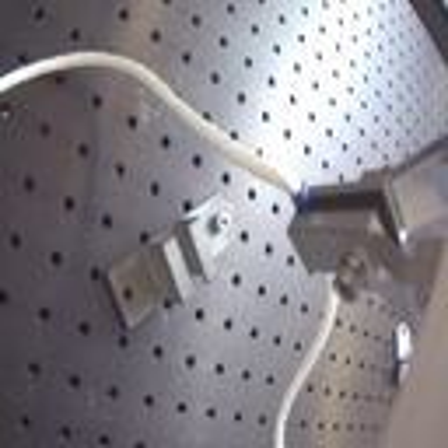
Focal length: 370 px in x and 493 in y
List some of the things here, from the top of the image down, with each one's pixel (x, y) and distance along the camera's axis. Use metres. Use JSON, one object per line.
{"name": "metal bracket", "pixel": [162, 267], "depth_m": 0.206}
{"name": "metal bracket", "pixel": [400, 337], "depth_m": 0.390}

